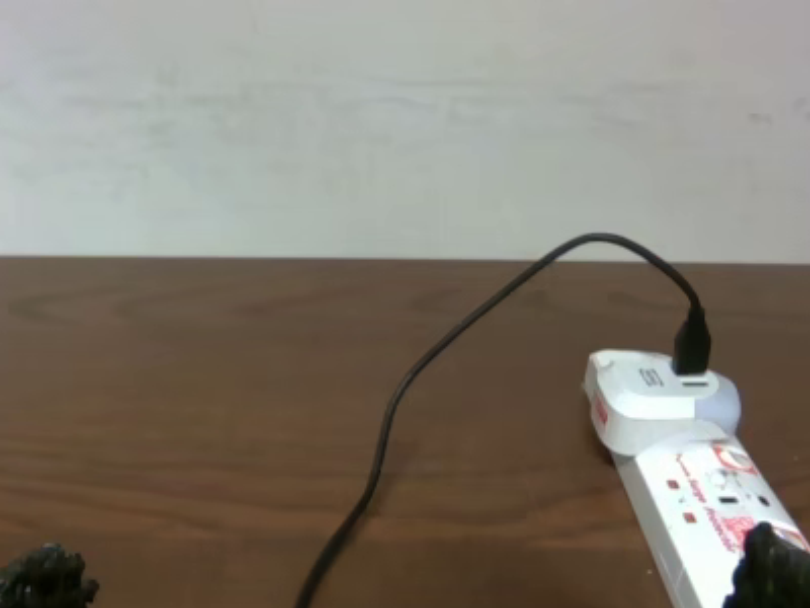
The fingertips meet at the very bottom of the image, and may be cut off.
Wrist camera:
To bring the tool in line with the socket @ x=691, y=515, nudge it right.
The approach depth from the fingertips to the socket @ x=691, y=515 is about 16cm.
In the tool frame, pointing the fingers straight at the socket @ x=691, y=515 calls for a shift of 13cm to the right and 11cm down.
